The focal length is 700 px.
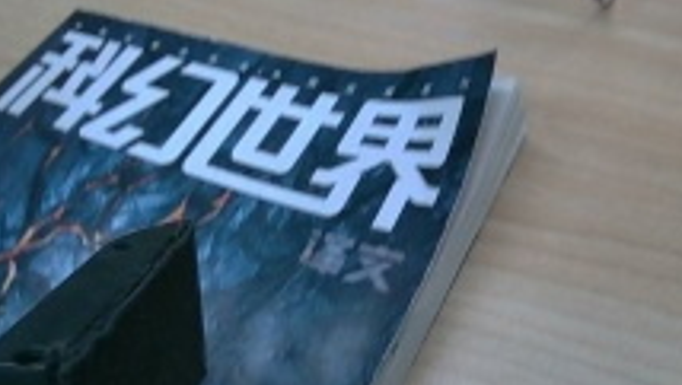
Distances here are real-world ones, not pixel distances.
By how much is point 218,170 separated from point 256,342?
6.0 cm

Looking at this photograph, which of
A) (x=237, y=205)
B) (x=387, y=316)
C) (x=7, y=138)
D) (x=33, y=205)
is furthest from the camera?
(x=7, y=138)

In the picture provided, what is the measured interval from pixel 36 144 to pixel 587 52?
178mm

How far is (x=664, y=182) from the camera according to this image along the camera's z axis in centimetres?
17.8

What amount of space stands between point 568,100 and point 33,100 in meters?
0.178

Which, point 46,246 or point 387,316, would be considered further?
point 46,246

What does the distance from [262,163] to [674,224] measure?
0.113 meters

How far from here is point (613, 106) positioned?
0.645 feet

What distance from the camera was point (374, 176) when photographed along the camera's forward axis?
0.183 m

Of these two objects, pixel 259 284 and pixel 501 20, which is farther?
pixel 501 20

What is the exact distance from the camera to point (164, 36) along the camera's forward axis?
25.2cm

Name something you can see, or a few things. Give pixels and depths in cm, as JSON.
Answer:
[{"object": "magazine", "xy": [211, 214], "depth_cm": 19.5}]

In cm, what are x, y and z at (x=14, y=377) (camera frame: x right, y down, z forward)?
(-3.0, 1.7, 6.5)

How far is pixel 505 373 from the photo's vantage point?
158mm

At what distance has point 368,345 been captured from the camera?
0.153 m

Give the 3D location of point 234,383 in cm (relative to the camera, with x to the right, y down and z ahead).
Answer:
(-2.4, 4.4, 16.0)

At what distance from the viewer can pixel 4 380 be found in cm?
6.6

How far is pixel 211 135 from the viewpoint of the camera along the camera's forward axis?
0.215 metres
